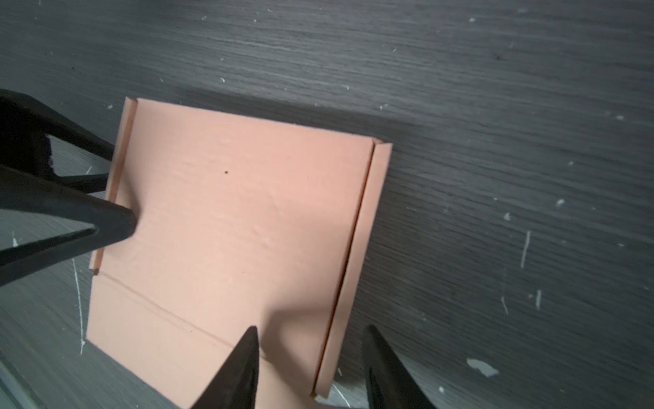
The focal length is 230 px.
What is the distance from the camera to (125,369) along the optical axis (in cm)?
18.1

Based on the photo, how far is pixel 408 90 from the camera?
12.9 cm

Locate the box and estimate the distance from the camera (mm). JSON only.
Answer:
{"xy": [230, 219], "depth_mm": 110}

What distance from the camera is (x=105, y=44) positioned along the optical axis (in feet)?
0.692

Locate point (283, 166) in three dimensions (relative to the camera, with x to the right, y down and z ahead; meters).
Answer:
(-0.013, -0.017, 0.103)

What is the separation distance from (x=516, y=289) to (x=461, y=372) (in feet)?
0.152

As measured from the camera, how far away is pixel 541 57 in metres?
0.111

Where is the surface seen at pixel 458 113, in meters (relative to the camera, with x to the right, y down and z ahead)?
(0.077, -0.046, 0.120)

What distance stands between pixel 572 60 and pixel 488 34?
0.037 m

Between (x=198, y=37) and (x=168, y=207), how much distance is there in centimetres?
13.5

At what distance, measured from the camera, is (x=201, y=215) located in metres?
0.116

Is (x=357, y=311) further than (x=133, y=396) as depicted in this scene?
No

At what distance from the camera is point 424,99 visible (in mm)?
126

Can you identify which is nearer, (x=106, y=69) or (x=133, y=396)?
(x=133, y=396)

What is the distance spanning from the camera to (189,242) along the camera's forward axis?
0.118 meters

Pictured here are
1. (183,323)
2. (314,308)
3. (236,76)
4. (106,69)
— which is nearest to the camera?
(314,308)

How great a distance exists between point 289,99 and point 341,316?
4.92 inches

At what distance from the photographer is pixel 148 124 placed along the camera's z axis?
13.1cm
